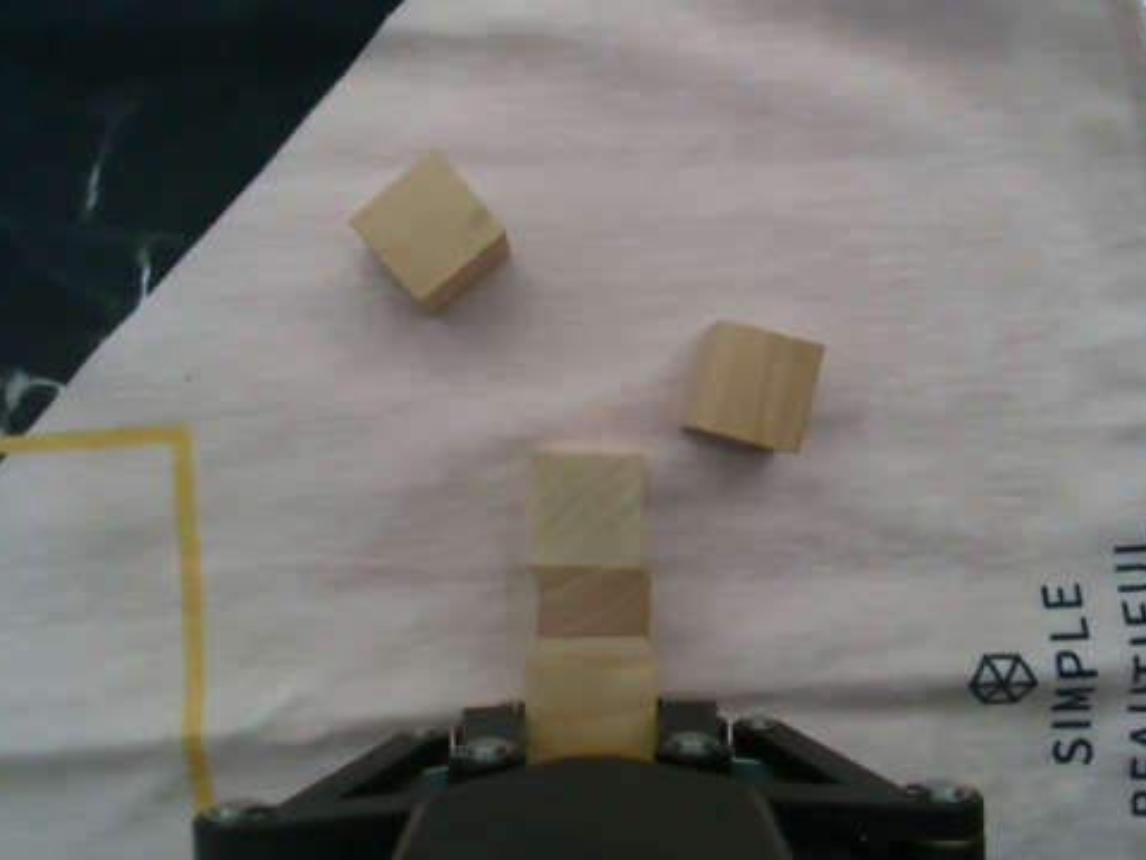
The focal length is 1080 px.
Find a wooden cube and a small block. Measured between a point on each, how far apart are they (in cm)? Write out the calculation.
Wooden cube: pixel (583, 486), depth ~ 28.1 cm
Small block: pixel (593, 598), depth ~ 28.0 cm
Gap across the image ~ 2.9 cm
Depth gap = 28.1 - 28.0 = 0.1 cm
Total distance = sqrt(gap across the image**2 + depth gap**2) = sqrt(2.9**2 + 0.1**2) = 2.9 cm
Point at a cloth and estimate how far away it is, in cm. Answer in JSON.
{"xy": [870, 177], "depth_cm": 31.4}
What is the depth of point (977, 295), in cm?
31.3
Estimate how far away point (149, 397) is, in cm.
30.6
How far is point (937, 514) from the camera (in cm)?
31.1
